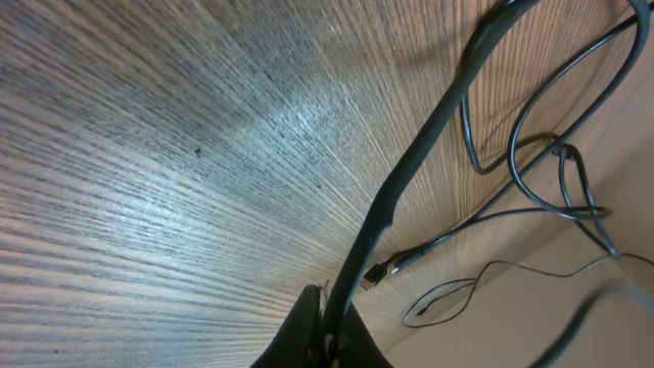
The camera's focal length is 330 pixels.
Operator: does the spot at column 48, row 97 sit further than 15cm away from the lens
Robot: no
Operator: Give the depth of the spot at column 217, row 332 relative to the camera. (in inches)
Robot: 7.5
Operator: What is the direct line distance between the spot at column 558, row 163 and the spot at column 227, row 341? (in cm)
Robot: 31.3
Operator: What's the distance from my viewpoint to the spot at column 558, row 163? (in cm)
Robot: 30.0
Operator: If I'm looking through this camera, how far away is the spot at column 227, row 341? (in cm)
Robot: 21.2
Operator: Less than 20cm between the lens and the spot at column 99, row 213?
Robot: yes
